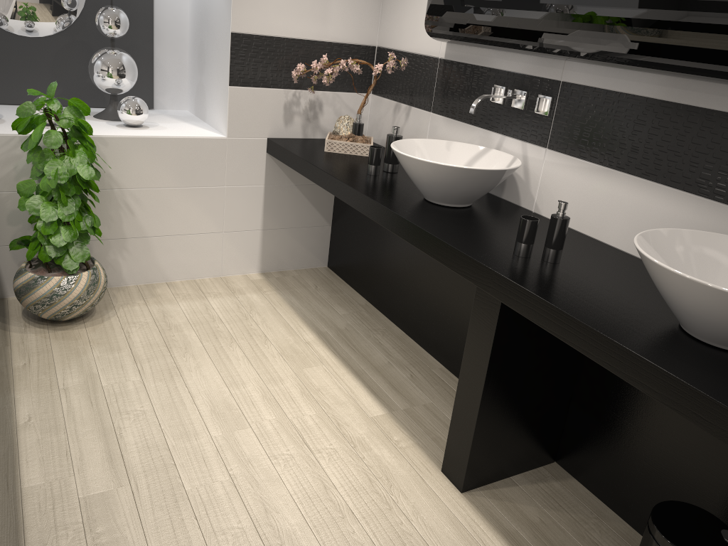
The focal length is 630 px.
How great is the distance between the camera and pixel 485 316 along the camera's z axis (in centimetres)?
207

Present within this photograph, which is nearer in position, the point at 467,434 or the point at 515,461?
the point at 467,434

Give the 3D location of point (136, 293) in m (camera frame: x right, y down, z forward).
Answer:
(-1.25, 0.23, 3.46)

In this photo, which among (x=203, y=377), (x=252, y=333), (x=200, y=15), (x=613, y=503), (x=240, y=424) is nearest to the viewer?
(x=613, y=503)

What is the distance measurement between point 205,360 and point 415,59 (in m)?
1.92

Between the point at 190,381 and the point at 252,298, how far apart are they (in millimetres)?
904

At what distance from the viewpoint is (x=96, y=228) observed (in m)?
3.10

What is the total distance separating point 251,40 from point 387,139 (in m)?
0.97

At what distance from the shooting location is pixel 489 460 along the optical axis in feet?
7.46

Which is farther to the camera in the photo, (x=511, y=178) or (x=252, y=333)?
(x=252, y=333)

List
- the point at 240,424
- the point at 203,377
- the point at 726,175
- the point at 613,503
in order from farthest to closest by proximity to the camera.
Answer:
1. the point at 203,377
2. the point at 240,424
3. the point at 613,503
4. the point at 726,175

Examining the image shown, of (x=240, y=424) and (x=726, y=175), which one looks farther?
(x=240, y=424)

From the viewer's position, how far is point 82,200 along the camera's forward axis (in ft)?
9.78

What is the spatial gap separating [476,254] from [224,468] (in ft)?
3.84

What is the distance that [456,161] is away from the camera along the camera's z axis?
9.53ft

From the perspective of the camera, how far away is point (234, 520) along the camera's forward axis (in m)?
2.02

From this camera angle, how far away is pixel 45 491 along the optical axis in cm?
205

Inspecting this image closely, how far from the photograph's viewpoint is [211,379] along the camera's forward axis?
2764mm

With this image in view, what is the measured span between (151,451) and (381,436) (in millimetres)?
872

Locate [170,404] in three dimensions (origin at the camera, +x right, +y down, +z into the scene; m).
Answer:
(-0.79, 0.62, 2.56)

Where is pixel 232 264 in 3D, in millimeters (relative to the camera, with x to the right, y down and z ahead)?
(-797, 76, 3808)

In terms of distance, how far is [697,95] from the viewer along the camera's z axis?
2067 millimetres

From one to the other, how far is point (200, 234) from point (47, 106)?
43.0 inches
